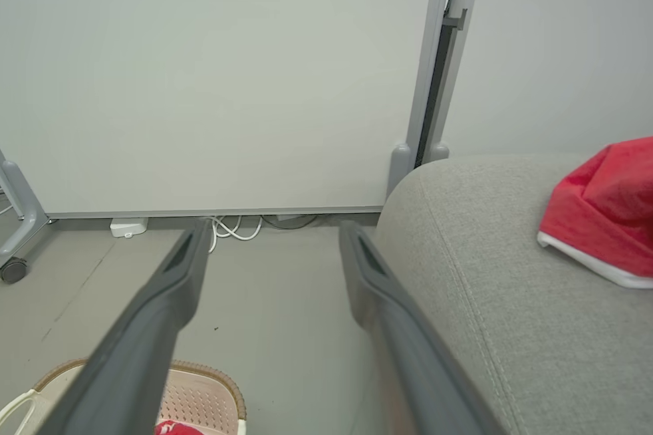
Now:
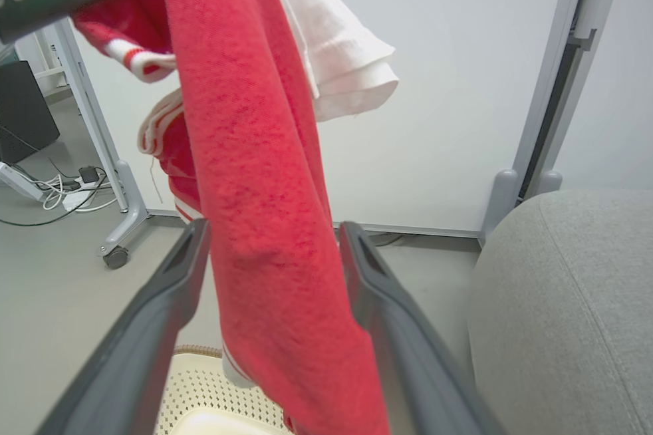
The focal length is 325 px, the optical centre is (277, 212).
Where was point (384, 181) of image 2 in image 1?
[293, 164]
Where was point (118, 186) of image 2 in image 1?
[11, 191]
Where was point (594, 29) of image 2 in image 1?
[465, 9]
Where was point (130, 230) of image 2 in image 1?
[27, 238]
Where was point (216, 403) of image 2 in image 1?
hidden
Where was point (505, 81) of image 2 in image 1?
[392, 61]
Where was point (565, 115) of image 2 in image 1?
[447, 91]
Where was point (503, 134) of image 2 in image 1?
[395, 112]
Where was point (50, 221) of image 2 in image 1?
out of view
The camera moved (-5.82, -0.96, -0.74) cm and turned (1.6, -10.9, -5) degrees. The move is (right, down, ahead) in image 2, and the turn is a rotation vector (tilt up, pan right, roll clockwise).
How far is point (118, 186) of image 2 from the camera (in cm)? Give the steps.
Same point in image 1: (11, 191)
Lens distortion: too large to triangulate
Depth ~ 110.4 cm
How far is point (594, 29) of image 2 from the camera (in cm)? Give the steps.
Same point in image 1: (465, 9)
Lens distortion: too large to triangulate
Depth ~ 48.6 cm
